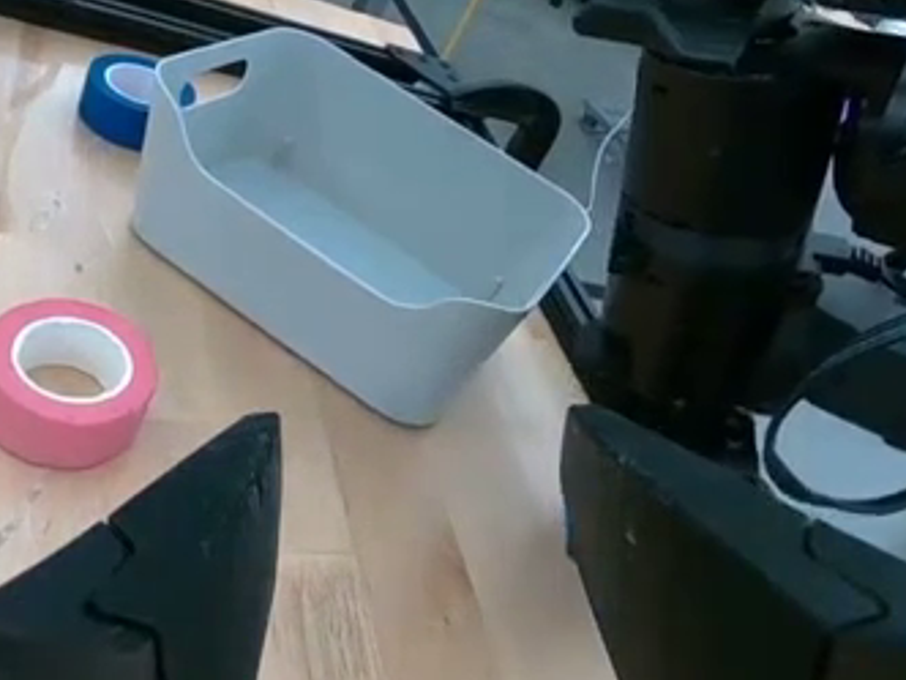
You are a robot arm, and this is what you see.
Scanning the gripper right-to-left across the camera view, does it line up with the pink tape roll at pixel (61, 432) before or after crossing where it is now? After
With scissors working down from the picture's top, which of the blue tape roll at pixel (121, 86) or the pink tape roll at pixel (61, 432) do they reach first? The blue tape roll
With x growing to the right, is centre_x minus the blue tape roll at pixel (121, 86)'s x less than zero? No
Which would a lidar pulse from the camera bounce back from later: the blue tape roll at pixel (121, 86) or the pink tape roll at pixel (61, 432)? The blue tape roll
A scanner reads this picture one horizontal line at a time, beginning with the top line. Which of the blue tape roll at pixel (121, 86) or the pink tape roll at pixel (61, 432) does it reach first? The blue tape roll
